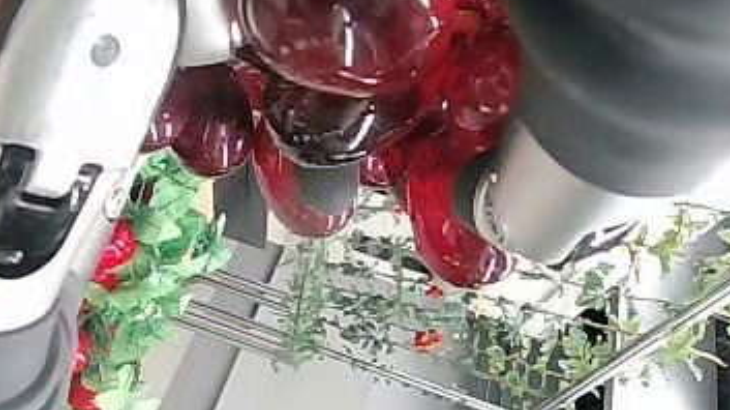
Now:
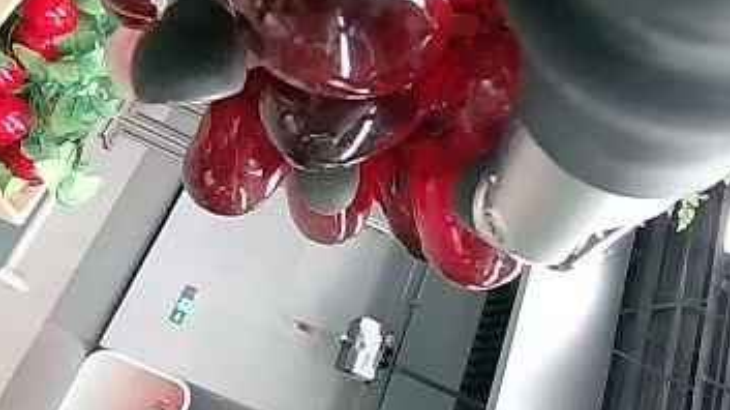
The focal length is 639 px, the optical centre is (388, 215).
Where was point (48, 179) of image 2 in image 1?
[108, 408]
